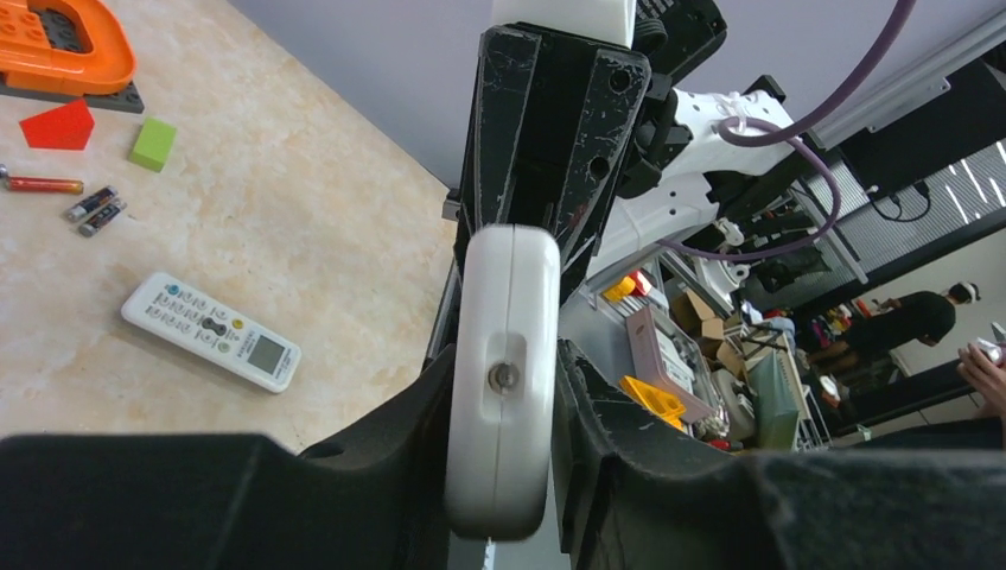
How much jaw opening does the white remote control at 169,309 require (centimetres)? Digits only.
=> 5
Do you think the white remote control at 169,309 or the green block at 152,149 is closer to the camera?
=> white remote control
